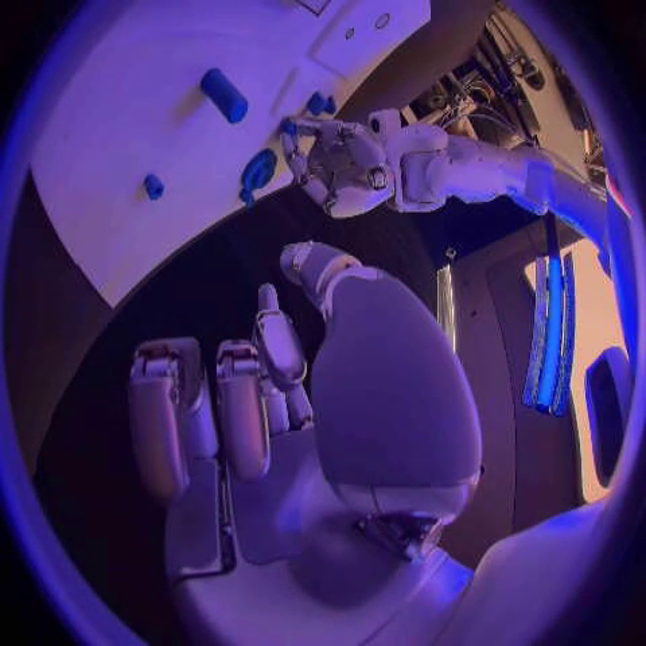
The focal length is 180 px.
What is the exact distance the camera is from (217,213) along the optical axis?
234 mm

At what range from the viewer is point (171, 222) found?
15.7cm

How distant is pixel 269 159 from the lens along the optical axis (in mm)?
216

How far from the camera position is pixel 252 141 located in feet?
0.553

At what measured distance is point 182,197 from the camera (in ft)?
0.476

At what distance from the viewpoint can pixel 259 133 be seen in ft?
0.542

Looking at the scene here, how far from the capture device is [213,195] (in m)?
0.193

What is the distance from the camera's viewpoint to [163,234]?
0.159 m

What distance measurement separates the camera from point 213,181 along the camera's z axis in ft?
0.558
